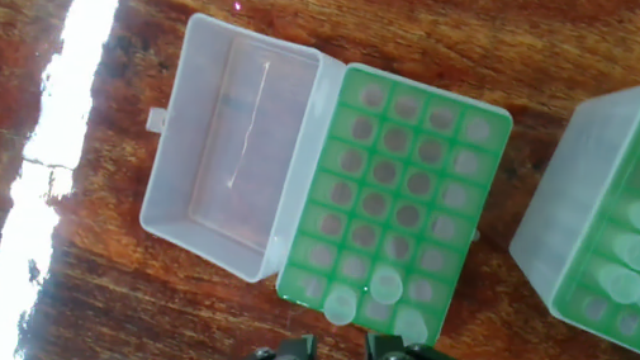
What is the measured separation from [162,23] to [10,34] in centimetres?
11.3

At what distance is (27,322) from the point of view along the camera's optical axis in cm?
44.9

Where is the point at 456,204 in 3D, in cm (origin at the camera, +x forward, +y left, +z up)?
(27.2, -6.6, -1.2)

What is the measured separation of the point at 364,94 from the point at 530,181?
0.181 metres

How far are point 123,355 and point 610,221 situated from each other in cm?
35.4

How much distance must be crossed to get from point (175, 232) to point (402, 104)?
0.155m

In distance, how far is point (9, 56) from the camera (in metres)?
0.432

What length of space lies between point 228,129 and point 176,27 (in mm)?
101

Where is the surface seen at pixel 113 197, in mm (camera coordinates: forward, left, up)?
(432, 152, -13)

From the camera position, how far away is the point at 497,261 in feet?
1.317

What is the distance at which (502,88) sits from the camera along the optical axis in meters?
0.391

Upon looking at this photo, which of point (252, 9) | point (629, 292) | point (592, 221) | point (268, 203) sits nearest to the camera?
point (629, 292)

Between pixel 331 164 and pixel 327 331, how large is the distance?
188 mm

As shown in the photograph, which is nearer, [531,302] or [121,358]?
[531,302]

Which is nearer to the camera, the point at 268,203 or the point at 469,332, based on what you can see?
the point at 268,203

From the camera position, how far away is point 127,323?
43.9cm

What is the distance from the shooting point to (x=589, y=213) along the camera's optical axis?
0.892ft

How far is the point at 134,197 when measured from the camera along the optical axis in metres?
0.430

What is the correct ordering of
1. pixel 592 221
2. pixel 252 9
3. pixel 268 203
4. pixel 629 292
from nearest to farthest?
pixel 629 292, pixel 592 221, pixel 268 203, pixel 252 9

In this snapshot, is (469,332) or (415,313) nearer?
(415,313)

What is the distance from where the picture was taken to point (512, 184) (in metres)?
0.395

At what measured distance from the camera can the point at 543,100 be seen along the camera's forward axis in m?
0.387

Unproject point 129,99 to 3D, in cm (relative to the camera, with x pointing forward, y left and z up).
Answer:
(42.4, 13.7, 5.8)
